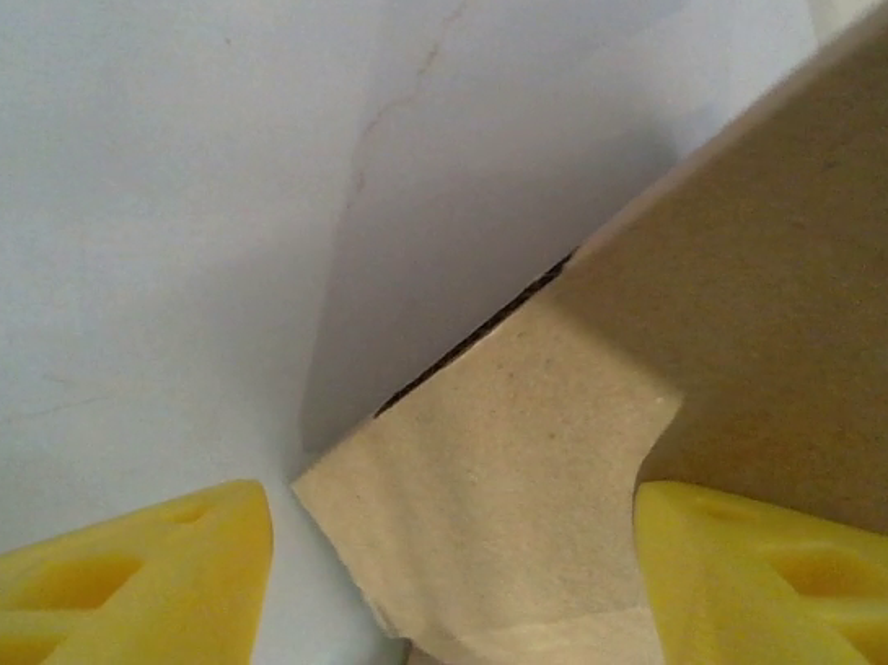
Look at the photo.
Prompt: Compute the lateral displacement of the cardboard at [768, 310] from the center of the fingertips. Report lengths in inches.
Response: 1.3 to the right

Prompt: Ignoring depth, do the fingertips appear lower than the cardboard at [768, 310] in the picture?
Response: yes

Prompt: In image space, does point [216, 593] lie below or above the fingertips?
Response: below

